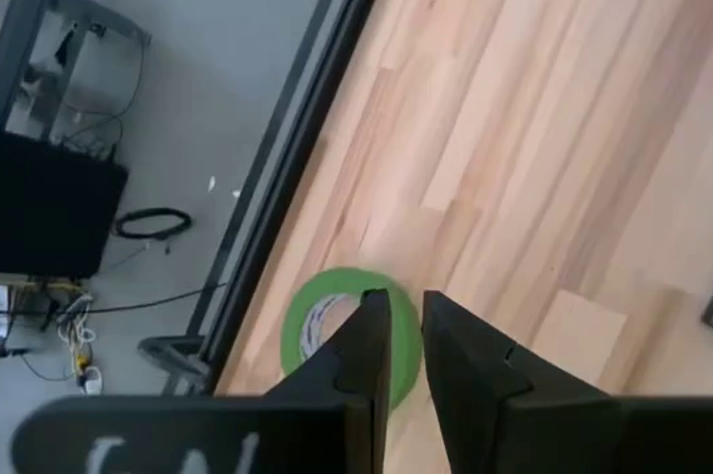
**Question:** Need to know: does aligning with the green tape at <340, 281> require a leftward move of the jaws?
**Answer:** Yes

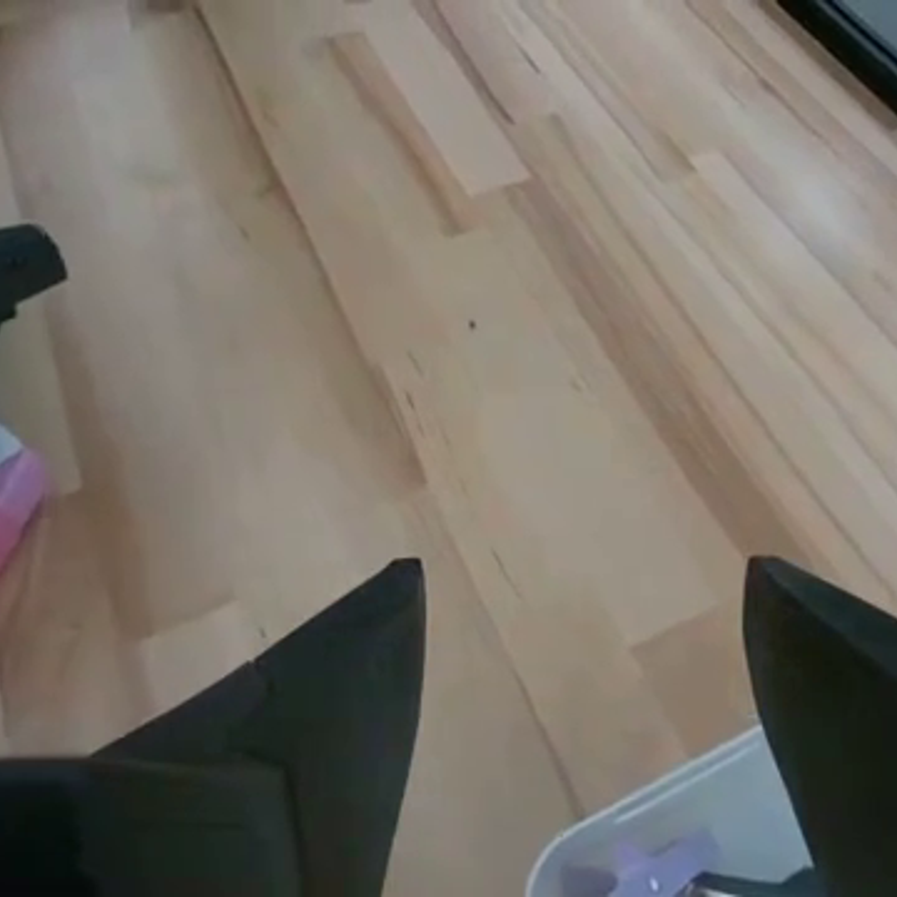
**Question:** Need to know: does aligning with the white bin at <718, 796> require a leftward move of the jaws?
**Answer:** No

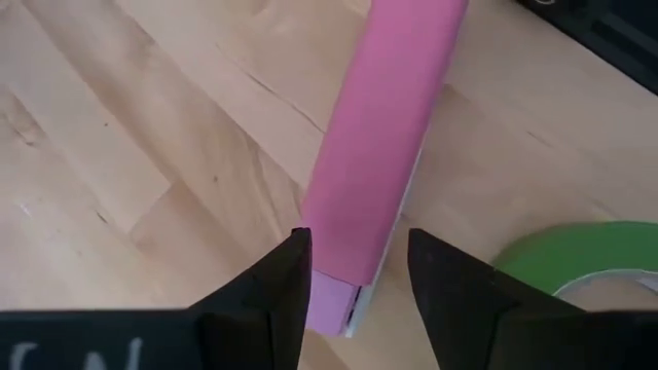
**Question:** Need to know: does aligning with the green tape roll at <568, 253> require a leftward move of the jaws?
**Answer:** No

